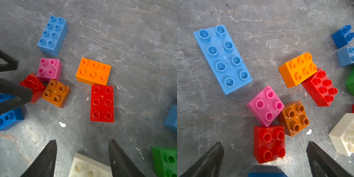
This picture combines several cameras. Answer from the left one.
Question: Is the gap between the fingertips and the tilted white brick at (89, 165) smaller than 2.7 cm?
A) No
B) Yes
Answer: A

